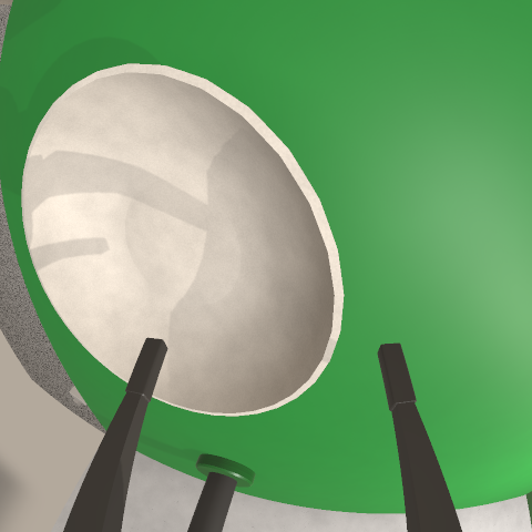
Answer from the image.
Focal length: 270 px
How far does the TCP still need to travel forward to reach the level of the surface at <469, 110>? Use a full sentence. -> The fingertips would come level with the surface at <469, 110> after a forward move of 4.3 cm.
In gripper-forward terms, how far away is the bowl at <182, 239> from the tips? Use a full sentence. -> The axial distance from the jaws to the bowl is 5.0 cm.
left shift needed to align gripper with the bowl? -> yes
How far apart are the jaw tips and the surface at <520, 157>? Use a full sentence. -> The gap between the jaw tips and the surface at <520, 157> is about 14.9 cm.
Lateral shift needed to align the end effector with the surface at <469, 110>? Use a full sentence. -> Taken left-right from the claw, the surface at <469, 110> is located 8.6 cm to the right.
